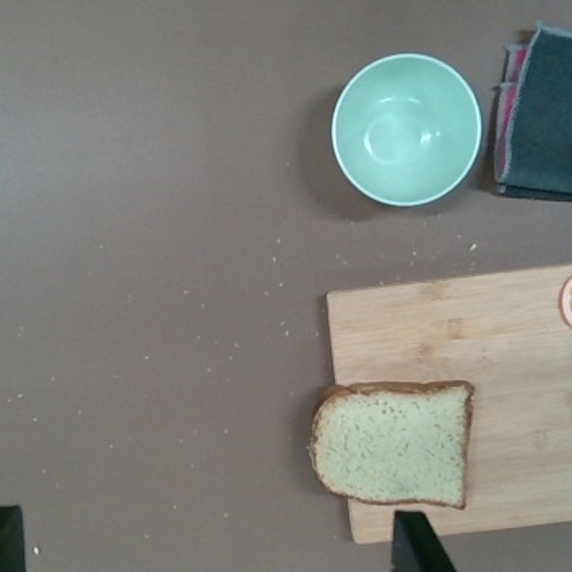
[request] By how much, and which way, is the blue bowl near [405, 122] off to the side of the gripper? (Unit: cm) Write numbers in words.
[reply] right by fourteen centimetres
[request] Along the approach vector, what's the offset from the TCP to the blue bowl? (Unit: cm) Write numbers in words.
[reply] thirty-nine centimetres
